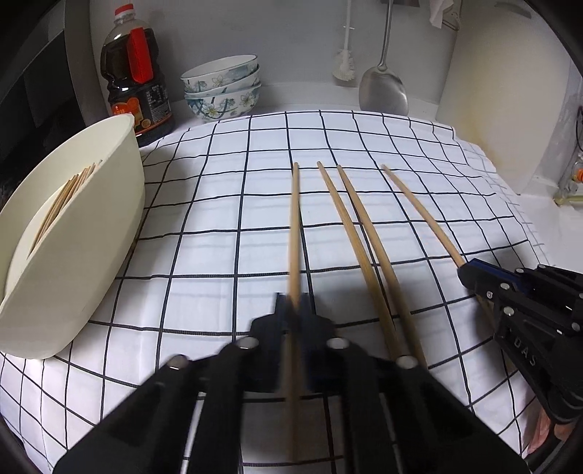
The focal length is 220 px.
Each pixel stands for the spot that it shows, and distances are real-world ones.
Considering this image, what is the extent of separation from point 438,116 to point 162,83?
0.557m

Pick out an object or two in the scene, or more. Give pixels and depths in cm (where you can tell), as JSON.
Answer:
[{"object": "cloth", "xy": [226, 204], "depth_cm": 18.1}, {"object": "bowls", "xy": [221, 91], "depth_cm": 23.1}, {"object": "chopsticks", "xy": [346, 220], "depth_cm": 16.7}, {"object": "bottle", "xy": [135, 80]}, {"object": "big tub", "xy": [91, 218]}]

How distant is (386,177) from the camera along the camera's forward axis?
21.1 cm

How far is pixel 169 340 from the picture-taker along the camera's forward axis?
110mm

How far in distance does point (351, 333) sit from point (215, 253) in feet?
0.339

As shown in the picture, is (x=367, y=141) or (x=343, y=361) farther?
(x=367, y=141)

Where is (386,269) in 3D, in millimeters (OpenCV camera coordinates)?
(64, 17, 141)

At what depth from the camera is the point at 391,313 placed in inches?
4.90

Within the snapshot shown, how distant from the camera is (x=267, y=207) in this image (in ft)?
0.589

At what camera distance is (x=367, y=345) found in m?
0.113

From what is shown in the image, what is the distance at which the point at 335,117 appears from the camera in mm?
262

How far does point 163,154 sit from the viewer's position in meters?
0.233

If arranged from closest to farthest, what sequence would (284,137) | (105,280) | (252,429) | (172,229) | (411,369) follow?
(411,369) < (252,429) < (105,280) < (172,229) < (284,137)

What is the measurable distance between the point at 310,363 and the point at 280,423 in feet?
0.171

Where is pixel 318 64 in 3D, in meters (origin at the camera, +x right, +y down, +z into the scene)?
(0.048, -0.322, 0.304)

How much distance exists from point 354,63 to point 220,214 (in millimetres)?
373

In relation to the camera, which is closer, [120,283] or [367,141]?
[120,283]

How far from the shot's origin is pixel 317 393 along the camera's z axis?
0.097 meters
